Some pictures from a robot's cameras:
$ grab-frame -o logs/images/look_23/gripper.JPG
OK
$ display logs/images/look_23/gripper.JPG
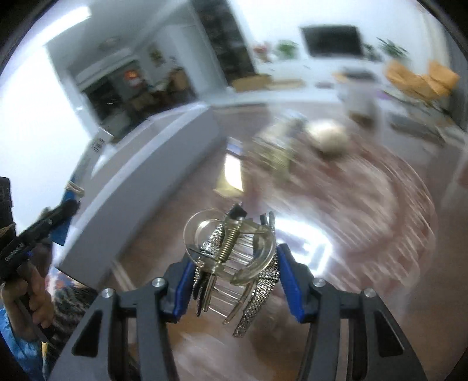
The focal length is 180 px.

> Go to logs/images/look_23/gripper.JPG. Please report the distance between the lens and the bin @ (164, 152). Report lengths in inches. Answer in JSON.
{"result_in": 13.8}
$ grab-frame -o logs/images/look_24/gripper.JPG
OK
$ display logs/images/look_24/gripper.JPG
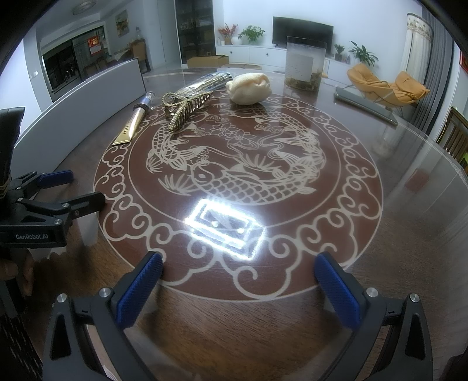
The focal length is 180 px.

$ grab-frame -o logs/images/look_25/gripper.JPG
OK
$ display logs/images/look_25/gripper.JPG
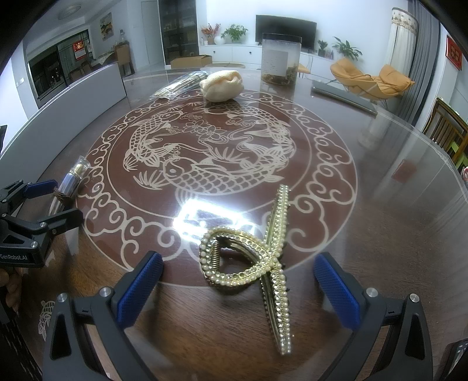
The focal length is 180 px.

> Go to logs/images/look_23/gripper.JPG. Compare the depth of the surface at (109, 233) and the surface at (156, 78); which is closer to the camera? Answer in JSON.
{"result": "surface at (109, 233)"}
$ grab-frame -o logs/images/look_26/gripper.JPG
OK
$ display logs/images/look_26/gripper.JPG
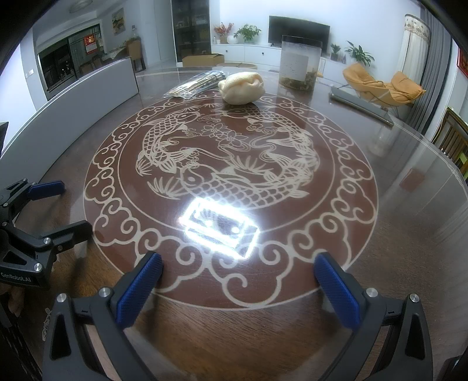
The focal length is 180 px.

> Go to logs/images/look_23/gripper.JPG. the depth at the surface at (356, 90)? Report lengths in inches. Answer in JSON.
{"result_in": 10.9}
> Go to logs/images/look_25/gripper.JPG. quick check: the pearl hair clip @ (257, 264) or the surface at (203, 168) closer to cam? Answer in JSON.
{"result": "pearl hair clip @ (257, 264)"}
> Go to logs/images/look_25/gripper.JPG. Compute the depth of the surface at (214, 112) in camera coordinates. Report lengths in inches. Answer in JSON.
{"result_in": 8.5}
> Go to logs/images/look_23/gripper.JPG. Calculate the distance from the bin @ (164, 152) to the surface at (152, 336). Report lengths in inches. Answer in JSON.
{"result_in": 14.2}
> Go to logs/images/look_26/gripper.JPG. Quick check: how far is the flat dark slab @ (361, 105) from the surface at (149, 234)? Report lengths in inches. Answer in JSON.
{"result_in": 15.8}
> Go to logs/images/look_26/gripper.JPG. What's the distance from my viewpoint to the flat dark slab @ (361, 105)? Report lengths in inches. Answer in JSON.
{"result_in": 10.1}
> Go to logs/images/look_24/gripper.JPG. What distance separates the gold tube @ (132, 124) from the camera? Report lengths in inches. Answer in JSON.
{"result_in": 8.1}
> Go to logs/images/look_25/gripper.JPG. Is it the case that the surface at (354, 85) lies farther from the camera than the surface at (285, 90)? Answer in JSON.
{"result": true}
